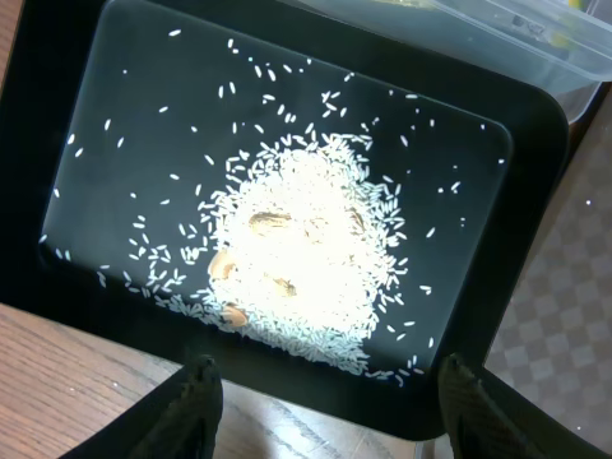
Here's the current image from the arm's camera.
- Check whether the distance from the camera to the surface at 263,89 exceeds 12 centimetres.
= Yes
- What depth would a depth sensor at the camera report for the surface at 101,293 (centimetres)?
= 25.1
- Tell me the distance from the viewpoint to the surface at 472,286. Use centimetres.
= 23.2
